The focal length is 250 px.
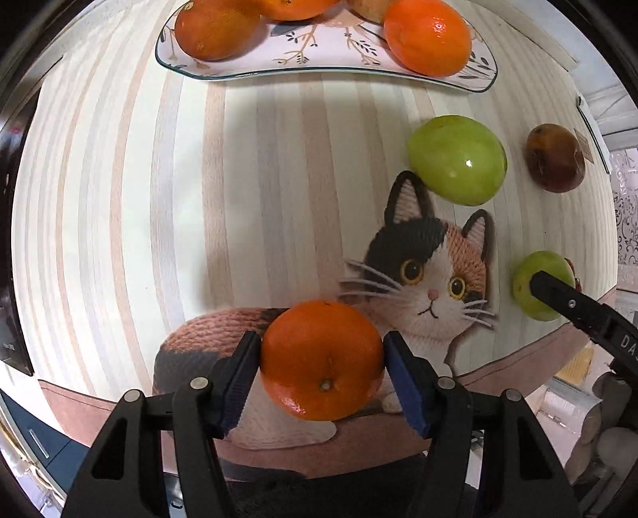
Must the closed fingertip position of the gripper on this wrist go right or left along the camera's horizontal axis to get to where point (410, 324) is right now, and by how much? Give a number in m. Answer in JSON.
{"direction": "right", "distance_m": 0.058}

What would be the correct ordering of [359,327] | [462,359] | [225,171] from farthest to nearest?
1. [462,359]
2. [225,171]
3. [359,327]

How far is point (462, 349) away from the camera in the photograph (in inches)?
6.07

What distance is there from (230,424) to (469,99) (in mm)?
261

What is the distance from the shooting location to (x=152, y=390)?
0.133m

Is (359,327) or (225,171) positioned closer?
(359,327)

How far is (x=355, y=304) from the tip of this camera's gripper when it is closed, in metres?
0.028

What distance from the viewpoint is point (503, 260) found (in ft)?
0.503

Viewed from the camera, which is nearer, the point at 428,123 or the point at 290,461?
the point at 428,123

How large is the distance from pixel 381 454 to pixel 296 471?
0.071 meters

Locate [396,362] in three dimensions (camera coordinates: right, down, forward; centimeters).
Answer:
(3.1, 3.7, 9.0)

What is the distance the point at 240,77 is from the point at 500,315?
9.65 inches

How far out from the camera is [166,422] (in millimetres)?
58

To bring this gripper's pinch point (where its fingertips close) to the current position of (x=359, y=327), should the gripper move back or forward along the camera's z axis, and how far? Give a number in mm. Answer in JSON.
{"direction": "back", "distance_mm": 23}

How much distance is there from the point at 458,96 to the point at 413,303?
0.569 feet

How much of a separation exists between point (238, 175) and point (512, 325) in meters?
0.240

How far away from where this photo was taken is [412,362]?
0.084 meters

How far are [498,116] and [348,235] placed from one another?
0.189m

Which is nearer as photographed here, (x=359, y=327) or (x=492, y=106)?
(x=359, y=327)

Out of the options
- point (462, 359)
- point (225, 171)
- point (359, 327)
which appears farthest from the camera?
point (462, 359)

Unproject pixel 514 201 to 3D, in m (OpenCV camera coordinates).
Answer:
(0.164, -0.058, 0.151)

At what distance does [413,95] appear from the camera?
13.5cm

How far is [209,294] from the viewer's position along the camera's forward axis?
0.437 ft

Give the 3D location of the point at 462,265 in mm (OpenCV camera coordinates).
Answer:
(98, -3, 149)

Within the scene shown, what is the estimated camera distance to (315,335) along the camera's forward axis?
0.100 meters

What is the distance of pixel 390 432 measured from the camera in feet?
0.502

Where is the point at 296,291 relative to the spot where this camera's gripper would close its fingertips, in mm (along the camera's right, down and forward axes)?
(-14, -23, 8)
